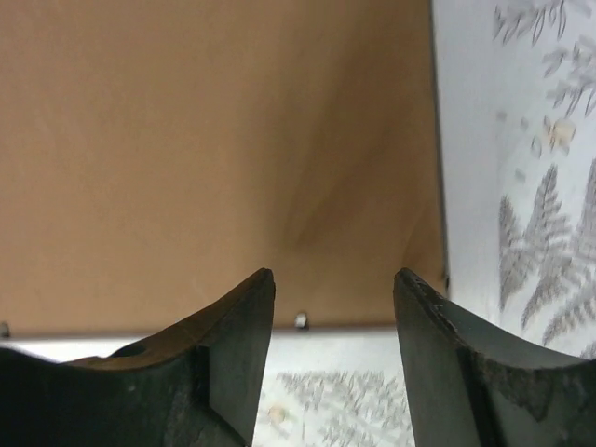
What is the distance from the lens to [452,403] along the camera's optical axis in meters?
0.071

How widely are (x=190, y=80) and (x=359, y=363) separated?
13.3 centimetres

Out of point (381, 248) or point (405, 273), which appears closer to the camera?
point (405, 273)

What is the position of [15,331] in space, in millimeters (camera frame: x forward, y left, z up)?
(203, 134, -52)

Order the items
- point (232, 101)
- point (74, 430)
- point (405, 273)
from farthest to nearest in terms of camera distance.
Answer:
1. point (232, 101)
2. point (405, 273)
3. point (74, 430)

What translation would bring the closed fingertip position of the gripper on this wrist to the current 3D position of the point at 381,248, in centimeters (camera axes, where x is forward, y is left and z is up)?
(0.6, -1.9, 1.0)

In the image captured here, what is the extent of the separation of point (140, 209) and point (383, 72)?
4.31 inches

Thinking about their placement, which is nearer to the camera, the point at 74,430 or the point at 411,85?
the point at 74,430

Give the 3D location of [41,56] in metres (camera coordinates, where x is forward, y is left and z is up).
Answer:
(0.164, 0.098, 0.064)

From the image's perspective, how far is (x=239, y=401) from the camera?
0.099 metres

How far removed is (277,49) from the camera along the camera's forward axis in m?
0.147

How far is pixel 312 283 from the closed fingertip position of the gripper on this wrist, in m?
0.016

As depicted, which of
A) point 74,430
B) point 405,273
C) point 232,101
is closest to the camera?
point 74,430

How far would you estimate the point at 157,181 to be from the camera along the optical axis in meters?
0.166

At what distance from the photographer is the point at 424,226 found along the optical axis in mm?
149

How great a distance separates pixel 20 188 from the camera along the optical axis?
0.180 m

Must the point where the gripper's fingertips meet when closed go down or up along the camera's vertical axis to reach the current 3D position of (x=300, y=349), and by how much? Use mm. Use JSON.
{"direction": "down", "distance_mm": 33}

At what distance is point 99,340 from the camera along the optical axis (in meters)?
0.191

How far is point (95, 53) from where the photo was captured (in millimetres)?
160

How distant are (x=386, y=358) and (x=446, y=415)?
0.315 feet

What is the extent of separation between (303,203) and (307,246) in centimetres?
1.7

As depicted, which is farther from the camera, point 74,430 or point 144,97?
point 144,97

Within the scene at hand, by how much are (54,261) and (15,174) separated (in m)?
0.039

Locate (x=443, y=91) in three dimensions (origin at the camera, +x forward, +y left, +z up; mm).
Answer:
(140, -52, 47)

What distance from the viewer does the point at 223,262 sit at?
0.552 feet

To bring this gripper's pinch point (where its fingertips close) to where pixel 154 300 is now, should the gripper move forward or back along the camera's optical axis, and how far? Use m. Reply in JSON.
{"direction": "forward", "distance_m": 0.030}

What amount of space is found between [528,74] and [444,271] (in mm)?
79
